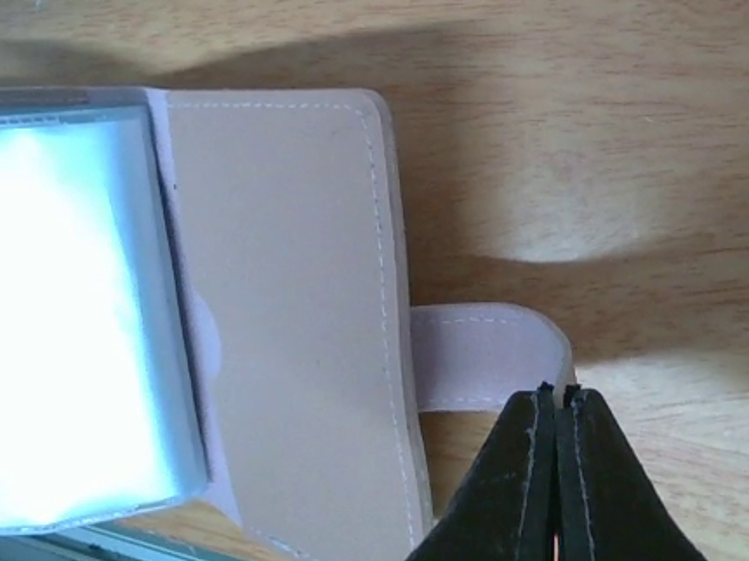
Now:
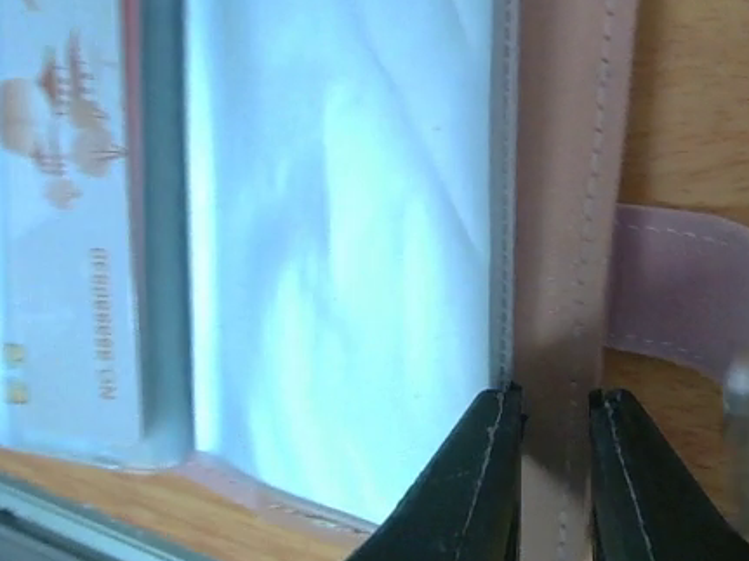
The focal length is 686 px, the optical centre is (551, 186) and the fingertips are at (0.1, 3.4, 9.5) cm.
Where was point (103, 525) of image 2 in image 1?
[165, 547]
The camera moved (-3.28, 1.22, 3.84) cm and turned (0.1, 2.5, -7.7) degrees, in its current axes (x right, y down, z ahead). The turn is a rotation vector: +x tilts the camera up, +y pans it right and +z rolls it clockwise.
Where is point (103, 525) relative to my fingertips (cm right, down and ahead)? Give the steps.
In image 1: (165, 547)
Lens distortion: small
Corrected for the turn = (165, 547) rotated by (-0.1, -2.5, 7.7) degrees = (77, 500)
Shift in x = 77 - 103 = -26 px
Pixels from centre = 77 - 551 = -474 px
Depth = (focal length * move right - pixels from centre * move ahead) / shift = (686 * (-3.28) - (-474) * 3.84) / (-26) = (-2250.08 - (-1820.16)) / (-26) = -429.92 / (-26) = 16.5 cm
Right of the camera ~ -10.9 cm
Down from the camera ~ 8.3 cm
Offset = (right, down, depth) - fingertips = (-10.9, 8.3, 16.5) - (0.1, 3.4, 9.5) = (-11.0, 4.9, 7.0) cm
Is that point where the fingertips would close? no
